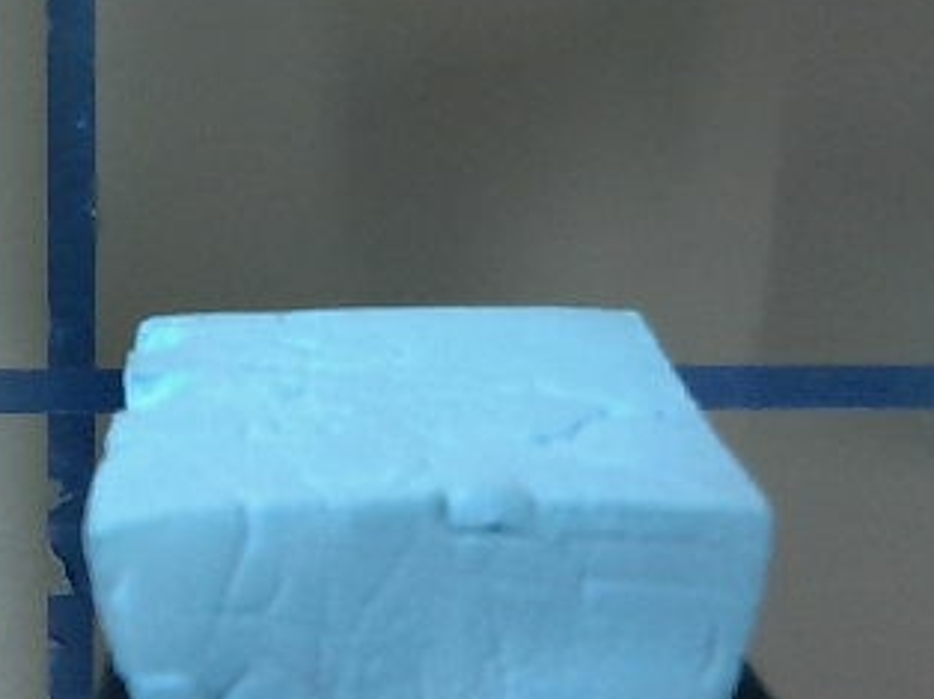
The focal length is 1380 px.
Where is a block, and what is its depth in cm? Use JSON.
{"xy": [426, 563], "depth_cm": 12.3}
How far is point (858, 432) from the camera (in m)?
0.299
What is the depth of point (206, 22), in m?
0.278
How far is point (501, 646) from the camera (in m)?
0.124
